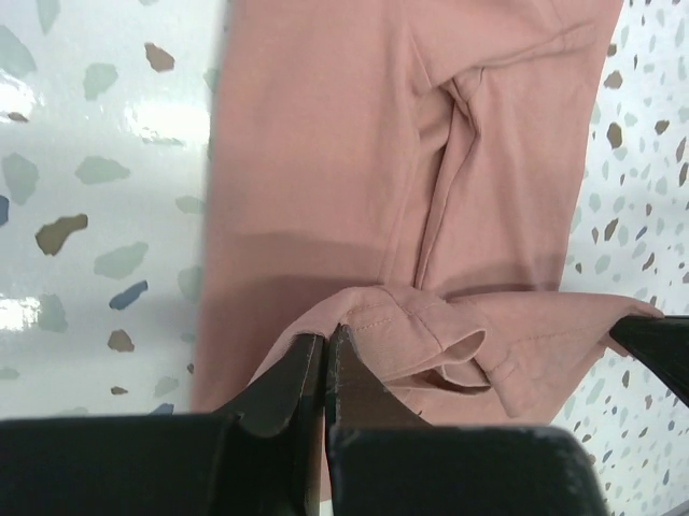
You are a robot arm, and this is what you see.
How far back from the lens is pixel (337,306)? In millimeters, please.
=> About 159 mm
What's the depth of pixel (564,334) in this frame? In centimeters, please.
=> About 23.2 cm
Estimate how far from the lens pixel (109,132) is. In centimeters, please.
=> About 15.5 cm
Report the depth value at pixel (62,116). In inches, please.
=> About 5.8 in
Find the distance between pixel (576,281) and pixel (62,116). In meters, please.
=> About 0.327 m
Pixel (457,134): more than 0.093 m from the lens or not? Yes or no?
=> Yes
